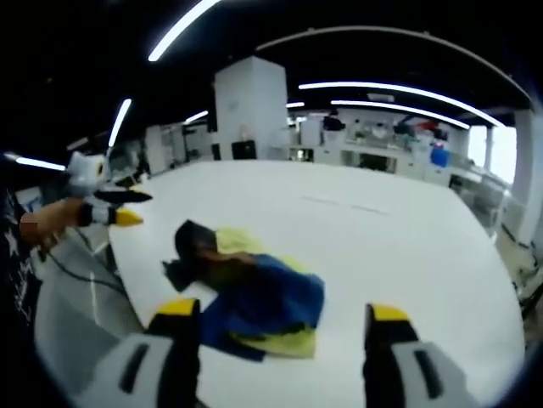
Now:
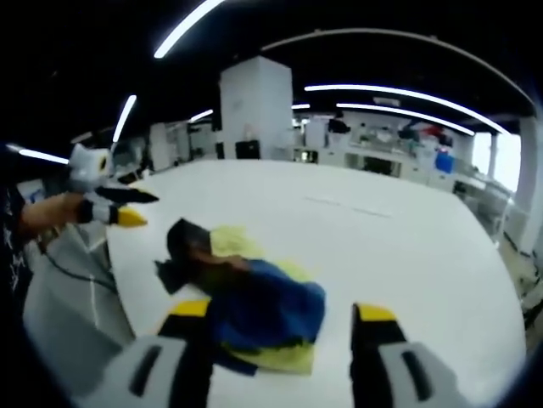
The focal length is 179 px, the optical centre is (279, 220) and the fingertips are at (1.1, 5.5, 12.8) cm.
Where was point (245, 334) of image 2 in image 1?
[252, 323]
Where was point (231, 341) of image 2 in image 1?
[238, 330]
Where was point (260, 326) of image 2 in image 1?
[266, 315]
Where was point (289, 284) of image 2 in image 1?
[293, 275]
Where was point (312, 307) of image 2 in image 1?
[313, 296]
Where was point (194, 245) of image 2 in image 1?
[201, 245]
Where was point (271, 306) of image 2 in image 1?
[276, 296]
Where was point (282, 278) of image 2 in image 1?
[286, 271]
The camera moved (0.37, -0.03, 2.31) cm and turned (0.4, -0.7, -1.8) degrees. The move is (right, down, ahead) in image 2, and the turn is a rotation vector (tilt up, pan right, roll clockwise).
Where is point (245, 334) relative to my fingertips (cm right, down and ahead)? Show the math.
Same point in image 1: (252, 323)
Lens distortion: too large to triangulate
Depth by eye ~ 15.7 cm
Right of the camera ~ -3.5 cm
Down from the camera ~ 11.8 cm
Offset = (right, down, depth) - fingertips = (-3.5, 11.8, 15.7) - (1.1, 5.5, 12.8) = (-4.6, 6.3, 2.9) cm
Is that point where the fingertips would close? no
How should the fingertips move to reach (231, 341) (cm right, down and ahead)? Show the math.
Same point in image 1: (238, 330)
Lens distortion: too large to triangulate
Depth by eye ~ 14.9 cm
Right of the camera ~ -4.9 cm
Down from the camera ~ 12.4 cm
Offset = (right, down, depth) - fingertips = (-4.9, 12.4, 14.9) - (1.1, 5.5, 12.8) = (-6.0, 6.9, 2.1) cm
Is that point where the fingertips would close? no
